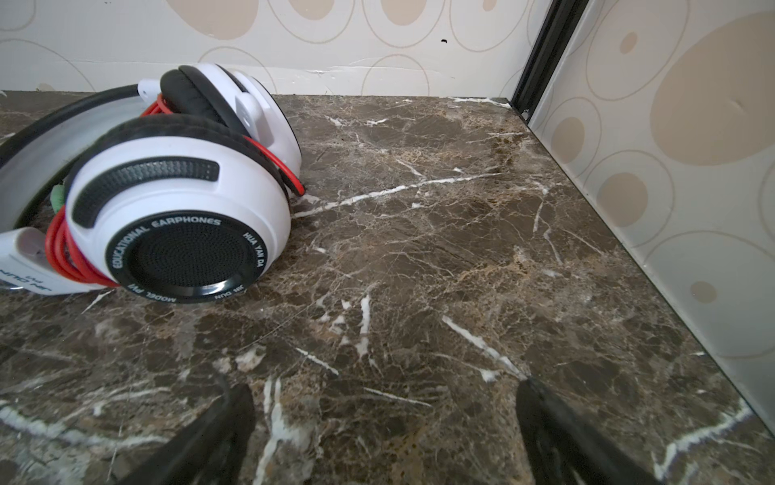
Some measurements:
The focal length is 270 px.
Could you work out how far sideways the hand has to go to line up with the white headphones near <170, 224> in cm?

Left by 9.4 centimeters.

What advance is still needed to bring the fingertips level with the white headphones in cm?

~4.9 centimeters.

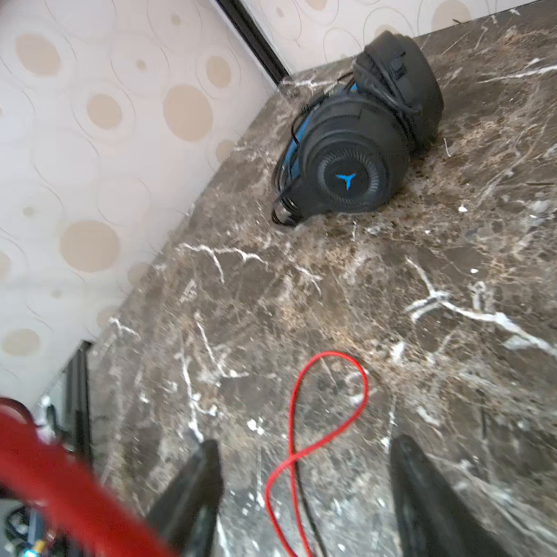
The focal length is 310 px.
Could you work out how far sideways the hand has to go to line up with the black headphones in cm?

Right by 4.5 centimeters.

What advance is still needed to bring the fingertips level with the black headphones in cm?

~21.1 centimeters.

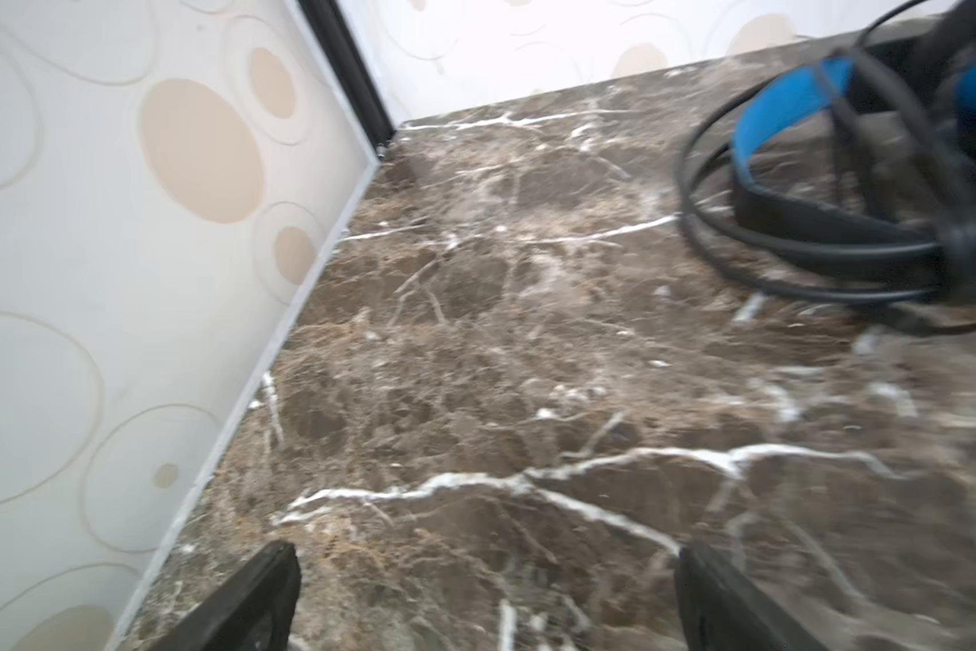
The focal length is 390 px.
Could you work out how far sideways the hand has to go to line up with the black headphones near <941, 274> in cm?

Right by 19.9 centimeters.

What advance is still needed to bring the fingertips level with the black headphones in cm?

~9.8 centimeters.

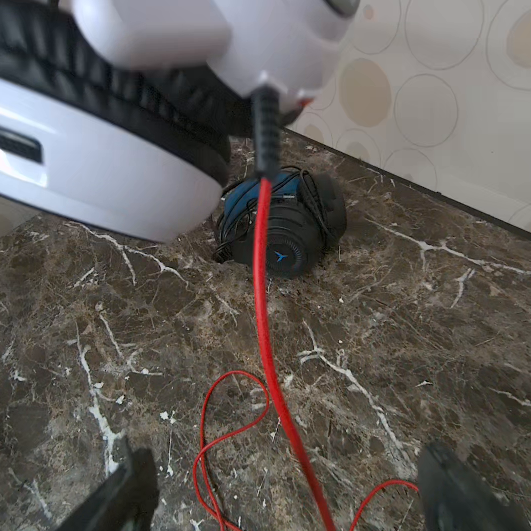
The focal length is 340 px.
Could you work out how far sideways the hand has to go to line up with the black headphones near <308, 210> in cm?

Right by 2.9 centimeters.

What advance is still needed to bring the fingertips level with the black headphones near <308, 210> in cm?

~35.9 centimeters.

